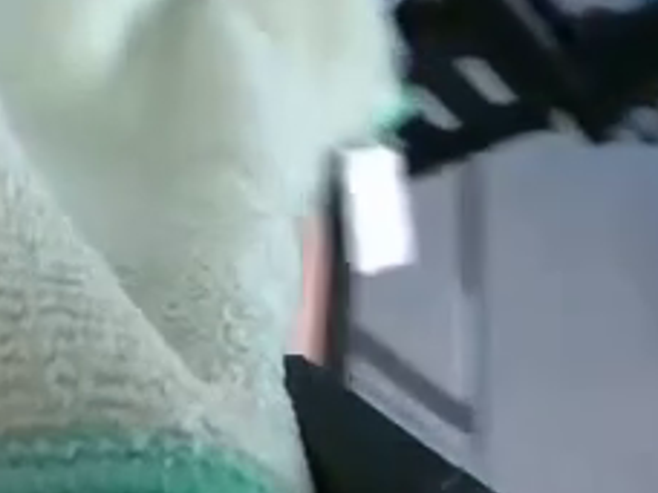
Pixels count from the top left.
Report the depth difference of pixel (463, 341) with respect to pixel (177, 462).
Approximately 217.8 centimetres.

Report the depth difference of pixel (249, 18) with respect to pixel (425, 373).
Approximately -184.9 centimetres.

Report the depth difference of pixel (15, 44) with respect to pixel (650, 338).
Approximately -299.0 centimetres.

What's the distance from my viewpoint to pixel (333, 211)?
The camera is 39.7 centimetres from pixel (333, 211).

